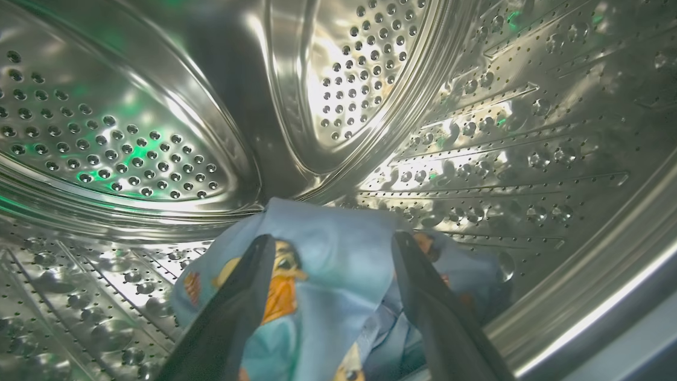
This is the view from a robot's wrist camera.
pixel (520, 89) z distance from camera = 24.7 centimetres
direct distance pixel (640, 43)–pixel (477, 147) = 13.1 centimetres
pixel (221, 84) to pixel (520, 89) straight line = 26.7 centimetres
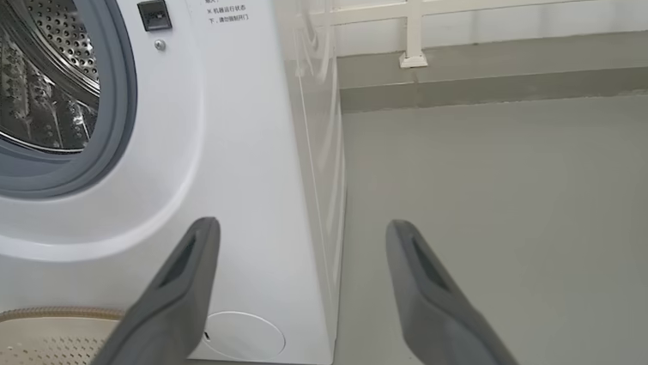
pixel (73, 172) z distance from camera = 39.5 centimetres
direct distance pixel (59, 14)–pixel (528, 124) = 93.2 centimetres
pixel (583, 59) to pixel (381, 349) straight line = 85.3 centimetres
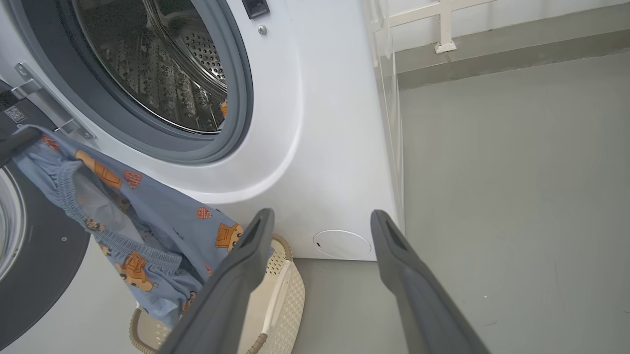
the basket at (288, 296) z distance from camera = 37.4 centimetres
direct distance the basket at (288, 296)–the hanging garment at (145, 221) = 22.6 centimetres
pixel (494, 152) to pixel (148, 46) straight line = 86.8 centimetres
